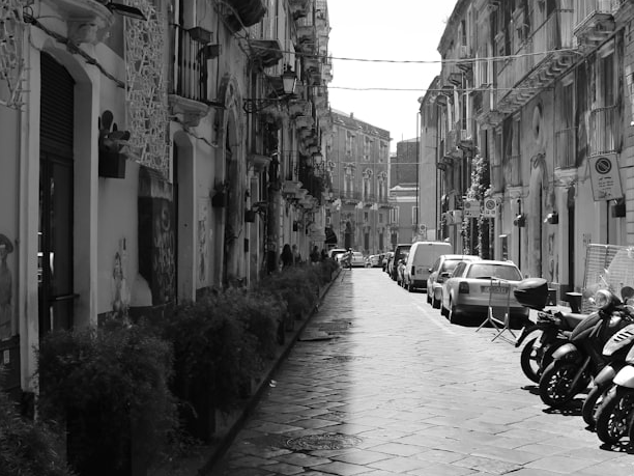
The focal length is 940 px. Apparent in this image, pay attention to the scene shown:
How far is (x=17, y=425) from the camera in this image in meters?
3.19

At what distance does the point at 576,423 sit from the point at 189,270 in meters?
7.19

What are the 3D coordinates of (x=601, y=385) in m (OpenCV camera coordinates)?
(2.40, 1.24, 7.84)

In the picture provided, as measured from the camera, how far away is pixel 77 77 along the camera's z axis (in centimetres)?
887

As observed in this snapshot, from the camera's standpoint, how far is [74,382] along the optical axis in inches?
178

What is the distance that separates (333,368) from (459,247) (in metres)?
37.5

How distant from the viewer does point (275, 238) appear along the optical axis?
2814 cm

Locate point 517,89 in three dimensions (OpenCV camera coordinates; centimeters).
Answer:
(607, -449, 2835)

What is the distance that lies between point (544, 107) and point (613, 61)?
7.25m

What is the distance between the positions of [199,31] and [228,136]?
231 inches

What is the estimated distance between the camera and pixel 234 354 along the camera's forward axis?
686 centimetres

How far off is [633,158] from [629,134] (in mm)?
591

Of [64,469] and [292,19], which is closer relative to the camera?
[64,469]

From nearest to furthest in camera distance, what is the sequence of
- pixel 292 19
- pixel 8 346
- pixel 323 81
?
1. pixel 8 346
2. pixel 292 19
3. pixel 323 81

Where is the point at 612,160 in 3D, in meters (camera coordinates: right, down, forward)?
(5.99, -1.58, 18.89)

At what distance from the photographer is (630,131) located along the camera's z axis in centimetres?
1843

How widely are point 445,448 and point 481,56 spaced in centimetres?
3378

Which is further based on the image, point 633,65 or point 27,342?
point 633,65

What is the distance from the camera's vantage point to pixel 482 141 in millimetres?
39691

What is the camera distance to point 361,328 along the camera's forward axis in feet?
61.4

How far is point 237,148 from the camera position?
1904 centimetres

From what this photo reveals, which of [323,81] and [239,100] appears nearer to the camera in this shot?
[239,100]

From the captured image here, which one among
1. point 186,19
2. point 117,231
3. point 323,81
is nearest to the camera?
point 117,231
